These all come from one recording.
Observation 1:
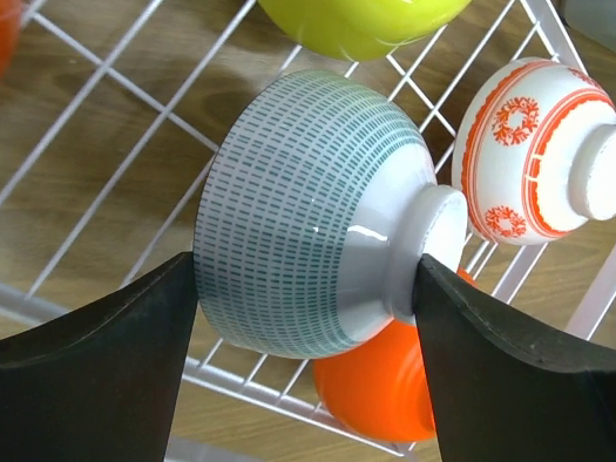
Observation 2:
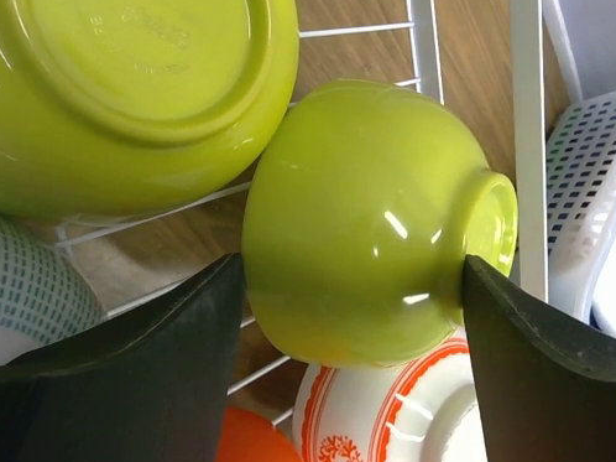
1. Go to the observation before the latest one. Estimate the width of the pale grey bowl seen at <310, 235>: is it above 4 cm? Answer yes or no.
Yes
